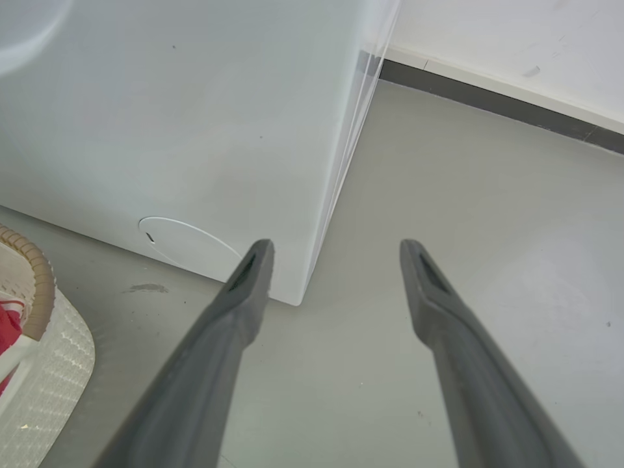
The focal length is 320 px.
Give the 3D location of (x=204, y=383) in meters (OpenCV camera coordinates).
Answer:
(-0.022, 0.030, 0.066)

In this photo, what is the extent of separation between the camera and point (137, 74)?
0.168 metres

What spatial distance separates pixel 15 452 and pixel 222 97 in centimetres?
29.0

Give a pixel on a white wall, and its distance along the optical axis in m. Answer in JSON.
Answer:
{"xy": [567, 52], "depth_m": 0.577}

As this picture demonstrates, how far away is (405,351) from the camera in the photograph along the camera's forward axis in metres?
0.384

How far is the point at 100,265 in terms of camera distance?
0.399 meters

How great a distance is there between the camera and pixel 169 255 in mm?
357

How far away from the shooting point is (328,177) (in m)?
0.192

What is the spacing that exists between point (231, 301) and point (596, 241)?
2.222ft

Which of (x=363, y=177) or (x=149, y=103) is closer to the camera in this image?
(x=149, y=103)

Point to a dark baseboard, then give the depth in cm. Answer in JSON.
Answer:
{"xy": [502, 107], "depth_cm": 69.8}

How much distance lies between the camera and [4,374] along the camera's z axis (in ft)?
0.626

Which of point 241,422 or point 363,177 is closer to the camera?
point 241,422

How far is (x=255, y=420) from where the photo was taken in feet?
1.077

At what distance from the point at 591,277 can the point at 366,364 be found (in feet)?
1.327

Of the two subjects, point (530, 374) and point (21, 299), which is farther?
point (530, 374)

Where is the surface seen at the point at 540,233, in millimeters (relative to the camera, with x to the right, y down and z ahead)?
(390, -2, 519)

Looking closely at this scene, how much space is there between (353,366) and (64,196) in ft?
1.139

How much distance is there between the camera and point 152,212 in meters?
0.286

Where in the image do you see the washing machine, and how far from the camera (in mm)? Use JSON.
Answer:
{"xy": [144, 130], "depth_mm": 203}
